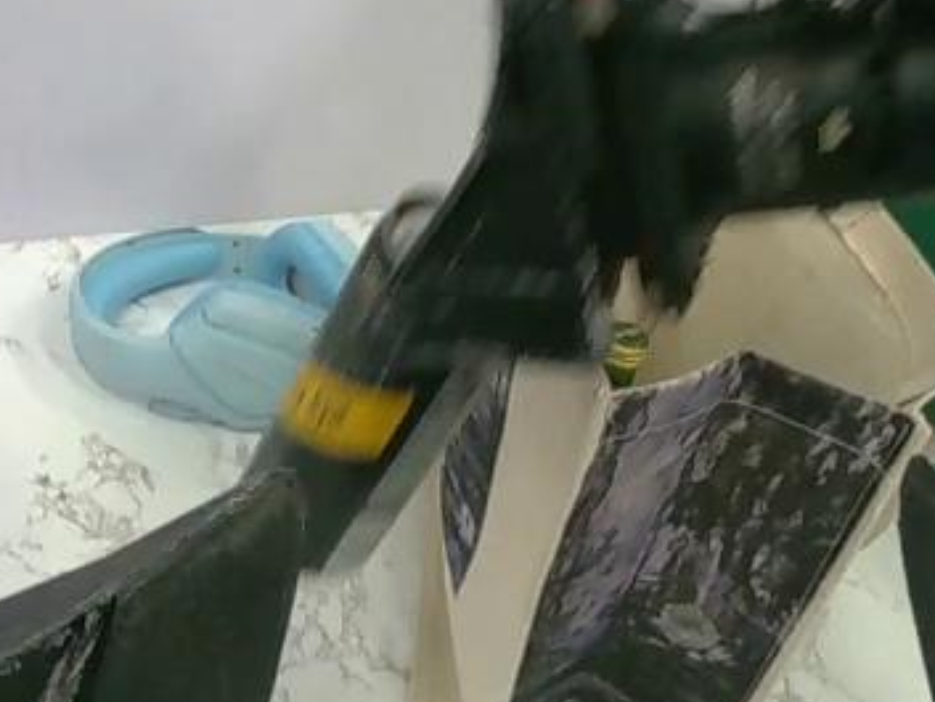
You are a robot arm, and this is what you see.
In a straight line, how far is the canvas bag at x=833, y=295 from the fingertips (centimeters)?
38.6 cm
